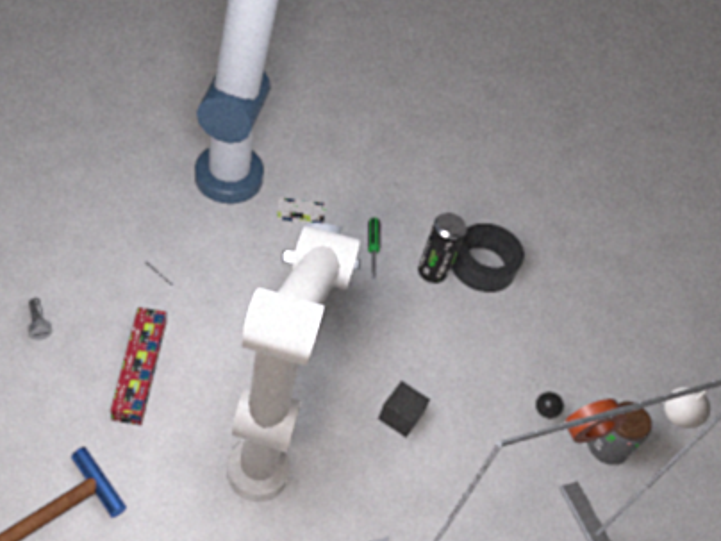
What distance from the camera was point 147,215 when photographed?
1.572m

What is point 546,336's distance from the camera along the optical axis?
61.28 inches

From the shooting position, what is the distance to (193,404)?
1.368m

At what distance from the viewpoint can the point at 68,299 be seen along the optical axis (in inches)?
56.77

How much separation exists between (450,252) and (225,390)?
0.430 metres

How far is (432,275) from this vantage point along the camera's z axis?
1.562 metres

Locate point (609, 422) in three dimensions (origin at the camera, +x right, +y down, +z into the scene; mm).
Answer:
(249, 154, 961)

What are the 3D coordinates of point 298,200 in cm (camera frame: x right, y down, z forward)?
(-11.3, -12.6, 164.7)

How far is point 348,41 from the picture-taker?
1934 mm

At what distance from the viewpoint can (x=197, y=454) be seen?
1.321 meters

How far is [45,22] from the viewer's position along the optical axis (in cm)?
183.3

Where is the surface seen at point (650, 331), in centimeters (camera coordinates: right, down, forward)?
(47.8, 10.2, 159.9)

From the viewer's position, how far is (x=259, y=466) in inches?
48.85
